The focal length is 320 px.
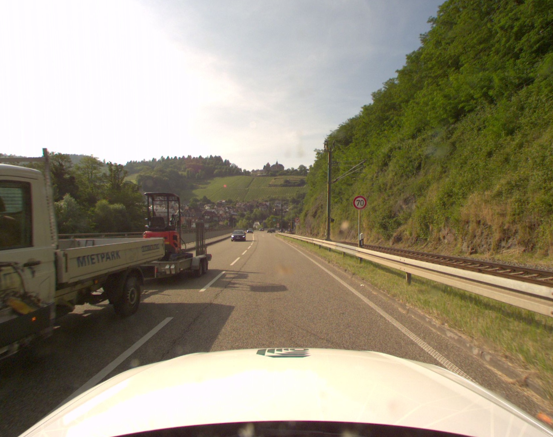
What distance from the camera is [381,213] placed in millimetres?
33888

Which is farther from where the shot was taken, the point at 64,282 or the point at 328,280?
the point at 328,280

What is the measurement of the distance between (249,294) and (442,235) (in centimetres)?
1977

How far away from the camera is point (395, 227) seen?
30911mm

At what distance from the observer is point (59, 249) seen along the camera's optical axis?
380 cm

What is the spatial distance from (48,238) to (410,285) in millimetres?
6312

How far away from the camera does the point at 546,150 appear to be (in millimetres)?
16141

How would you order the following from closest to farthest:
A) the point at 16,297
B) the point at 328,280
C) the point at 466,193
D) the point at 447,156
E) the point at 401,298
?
the point at 16,297, the point at 401,298, the point at 328,280, the point at 466,193, the point at 447,156

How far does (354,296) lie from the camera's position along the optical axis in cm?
691

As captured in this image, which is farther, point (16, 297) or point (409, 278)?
point (409, 278)

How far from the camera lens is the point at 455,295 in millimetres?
5555

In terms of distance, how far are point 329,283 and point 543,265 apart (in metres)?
9.37

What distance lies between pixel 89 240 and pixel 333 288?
551cm

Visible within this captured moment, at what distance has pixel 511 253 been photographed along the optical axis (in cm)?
1585

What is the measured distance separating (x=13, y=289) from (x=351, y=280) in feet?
25.2

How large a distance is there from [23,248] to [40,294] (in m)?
0.55

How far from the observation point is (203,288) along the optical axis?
8.33m

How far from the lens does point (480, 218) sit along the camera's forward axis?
18333mm

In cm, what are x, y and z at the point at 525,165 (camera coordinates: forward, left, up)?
(1698, -1329, 276)

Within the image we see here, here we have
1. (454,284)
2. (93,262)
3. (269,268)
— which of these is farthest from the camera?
(269,268)

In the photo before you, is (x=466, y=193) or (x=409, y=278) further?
(x=466, y=193)

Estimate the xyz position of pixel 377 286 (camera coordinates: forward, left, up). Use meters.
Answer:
(7.46, -2.39, -1.58)

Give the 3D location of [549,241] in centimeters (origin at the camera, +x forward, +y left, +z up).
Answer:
(1406, -1214, -103)
